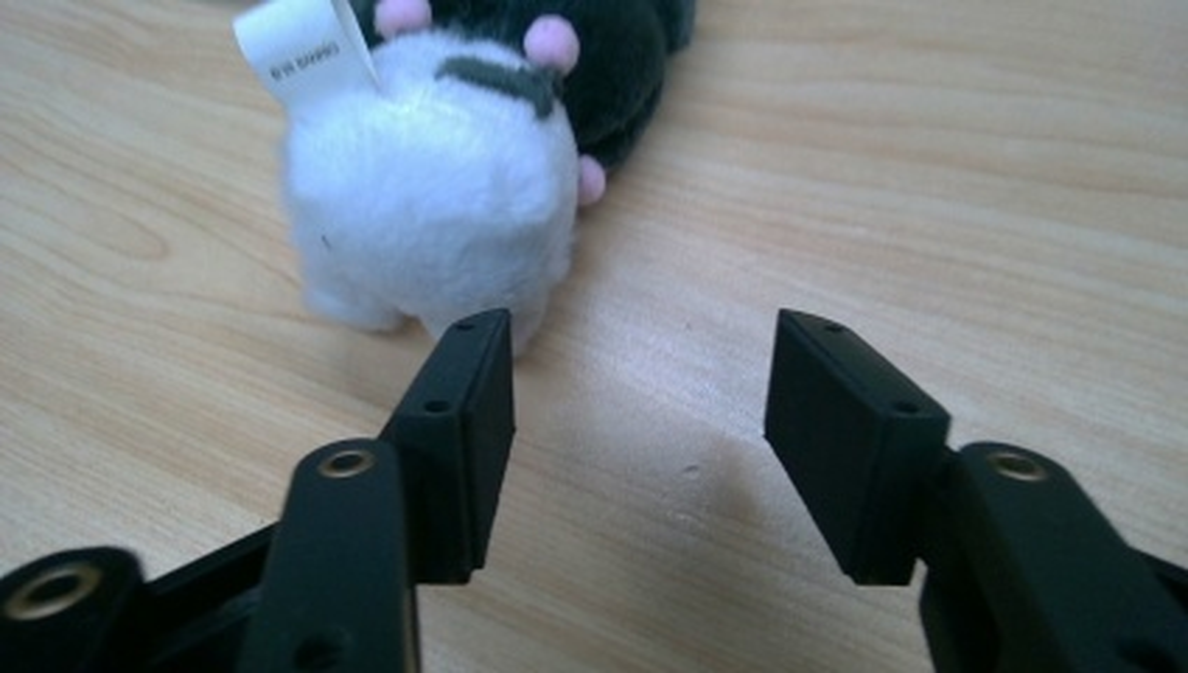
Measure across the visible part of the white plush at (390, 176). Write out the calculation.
Real size ≈ 4.7 cm
Edge pixels: (286, 161), (577, 205)
Size in the image = √((577 − 286)² + (205 − 161)²) = 294 px
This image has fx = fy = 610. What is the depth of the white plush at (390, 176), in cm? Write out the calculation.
Depth = focal length × real size ÷ size in the image = 610 × 4.7 ÷ 294 = 9.8 cm
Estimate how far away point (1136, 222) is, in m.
0.14
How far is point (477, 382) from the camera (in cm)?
7.8
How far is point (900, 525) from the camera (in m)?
0.08
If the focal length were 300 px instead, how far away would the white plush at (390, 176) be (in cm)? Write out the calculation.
Depth = focal length × real size ÷ size in the image = 300 × 4.7 ÷ 294 = 4.8 cm
